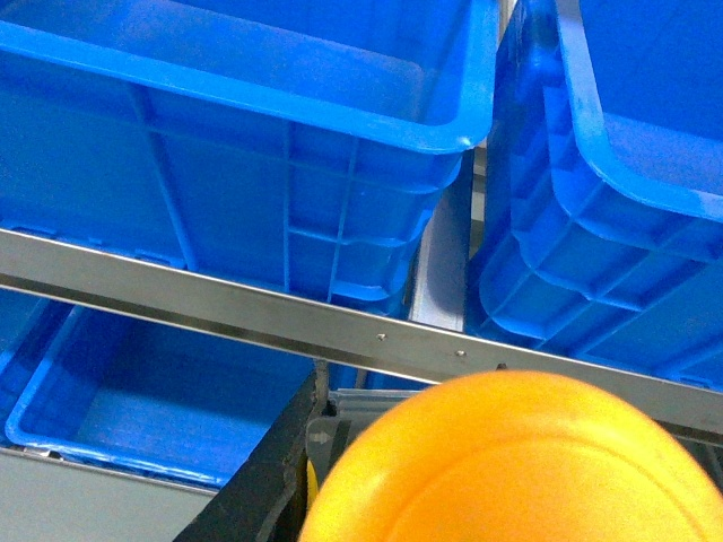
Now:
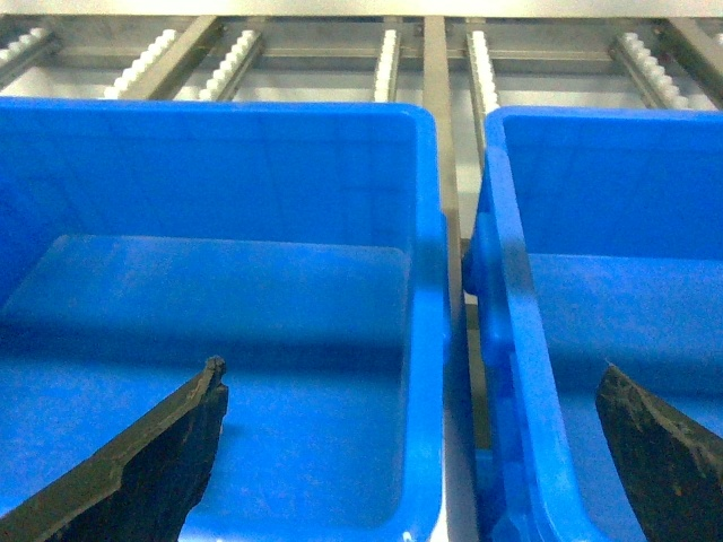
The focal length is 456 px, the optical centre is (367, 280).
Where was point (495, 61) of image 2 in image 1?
out of view
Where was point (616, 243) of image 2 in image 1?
[622, 99]
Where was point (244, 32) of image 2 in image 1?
out of view
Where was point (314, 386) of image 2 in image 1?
hidden
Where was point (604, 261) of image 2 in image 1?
[606, 118]
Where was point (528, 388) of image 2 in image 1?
[572, 76]
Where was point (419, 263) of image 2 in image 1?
out of view
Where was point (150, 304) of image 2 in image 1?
[156, 58]
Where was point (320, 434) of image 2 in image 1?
hidden
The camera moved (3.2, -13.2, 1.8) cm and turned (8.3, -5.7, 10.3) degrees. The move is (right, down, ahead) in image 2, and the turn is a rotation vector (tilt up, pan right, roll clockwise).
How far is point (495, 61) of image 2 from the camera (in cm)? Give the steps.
Same point in image 1: out of view, so can't triangulate
Depth ~ 88.6 cm
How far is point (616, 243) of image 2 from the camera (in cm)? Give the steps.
Same point in image 1: (622, 99)
Lens distortion: small
With the camera's turn undone = (622, 99) rotated by (-8.3, 5.7, -10.3) degrees = (637, 117)
Shift in y = 117 - 243 = -126 px
Pixels from centre = 117 - 280 = -163 px
Depth = (focal length * move down - pixels from centre * move ahead) / shift = (456 * (-13.2) - (-163) * 1.8) / (-126) = (-6019.2 - (-293.4)) / (-126) = -5725.8 / (-126) = 45.4 cm
